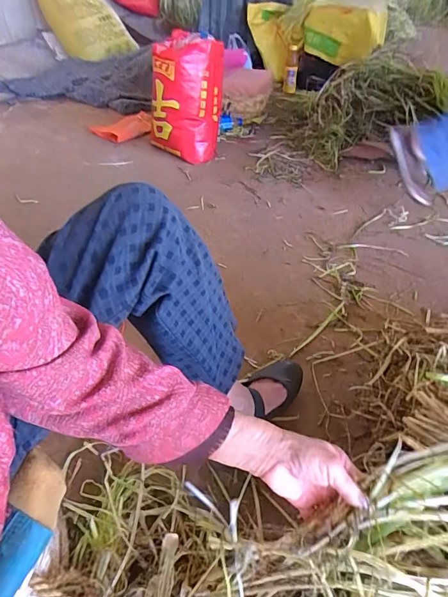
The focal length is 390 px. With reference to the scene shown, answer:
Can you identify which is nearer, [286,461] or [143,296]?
[286,461]

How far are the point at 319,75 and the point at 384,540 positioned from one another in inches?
83.78

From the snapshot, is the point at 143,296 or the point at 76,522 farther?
the point at 76,522

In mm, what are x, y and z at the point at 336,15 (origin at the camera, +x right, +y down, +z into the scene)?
(562, -1417, 1944)

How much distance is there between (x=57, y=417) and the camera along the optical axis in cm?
31.9

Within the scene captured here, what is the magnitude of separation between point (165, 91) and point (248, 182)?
1.432 ft

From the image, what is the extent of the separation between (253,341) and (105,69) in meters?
2.01

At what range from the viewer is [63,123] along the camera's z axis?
5.815ft

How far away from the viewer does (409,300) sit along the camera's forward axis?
904mm

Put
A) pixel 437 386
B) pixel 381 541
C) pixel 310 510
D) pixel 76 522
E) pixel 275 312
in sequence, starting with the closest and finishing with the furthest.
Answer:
1. pixel 381 541
2. pixel 310 510
3. pixel 437 386
4. pixel 76 522
5. pixel 275 312

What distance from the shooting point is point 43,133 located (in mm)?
1651

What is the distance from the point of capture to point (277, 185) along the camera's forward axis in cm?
132.6

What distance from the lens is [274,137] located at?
5.370 ft

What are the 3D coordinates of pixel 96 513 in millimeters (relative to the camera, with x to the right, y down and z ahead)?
(-182, 308, 556)

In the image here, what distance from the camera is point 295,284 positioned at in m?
0.96

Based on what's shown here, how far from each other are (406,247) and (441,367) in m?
0.63

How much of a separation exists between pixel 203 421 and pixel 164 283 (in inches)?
6.93

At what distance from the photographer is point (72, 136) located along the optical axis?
1624 mm

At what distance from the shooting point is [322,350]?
2.629 ft

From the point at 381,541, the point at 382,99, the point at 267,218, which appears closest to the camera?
the point at 381,541

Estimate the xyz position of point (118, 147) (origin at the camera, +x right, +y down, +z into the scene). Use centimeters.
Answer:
(-43.4, -62.0, 159.2)

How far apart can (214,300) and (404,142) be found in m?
0.88

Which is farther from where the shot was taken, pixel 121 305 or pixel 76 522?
pixel 76 522
